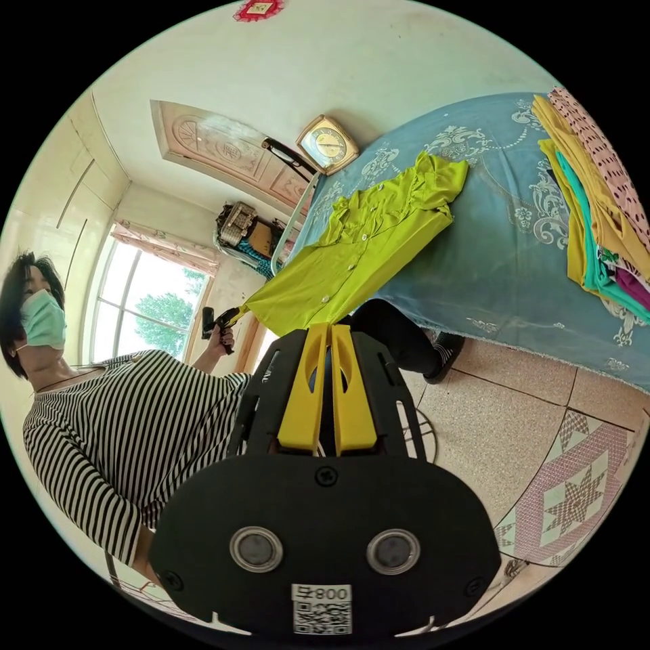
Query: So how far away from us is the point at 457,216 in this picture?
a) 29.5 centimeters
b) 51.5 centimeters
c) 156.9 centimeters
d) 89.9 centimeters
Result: a
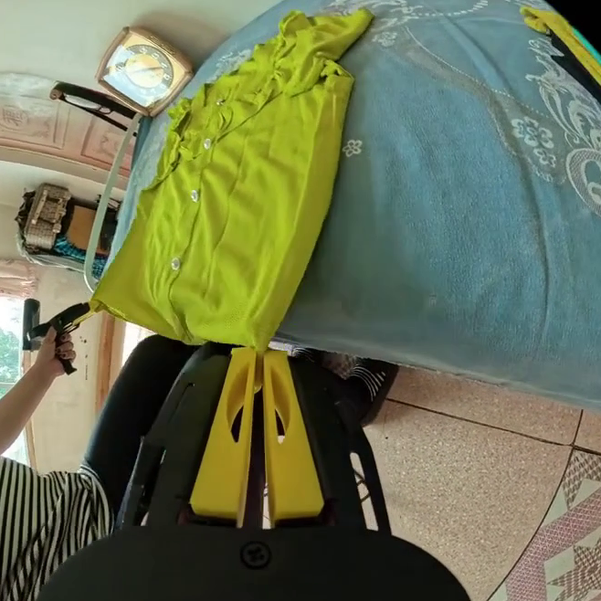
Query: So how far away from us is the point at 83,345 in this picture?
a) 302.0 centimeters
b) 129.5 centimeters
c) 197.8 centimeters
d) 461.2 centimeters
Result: c
